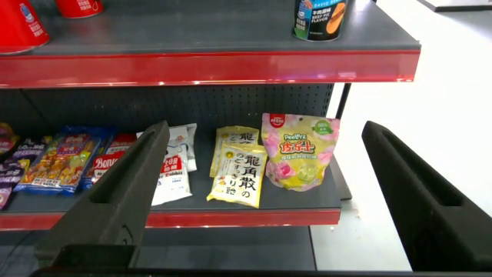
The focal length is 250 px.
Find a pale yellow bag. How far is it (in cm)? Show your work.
Location: (239, 173)
Edge pixels: (218, 170), (262, 177)
Apparent size = sqrt((262 - 218)^2 + (177 - 170)^2) = 45 px
Actual size ≈ 12.4 cm
Depth = focal length * actual size / apparent size = 250 * 12.4 / 45 = 68.9 cm
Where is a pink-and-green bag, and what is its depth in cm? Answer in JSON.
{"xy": [299, 150], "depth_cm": 62.7}
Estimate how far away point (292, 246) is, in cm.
106.0
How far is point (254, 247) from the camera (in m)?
1.05
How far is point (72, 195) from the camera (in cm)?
67.0
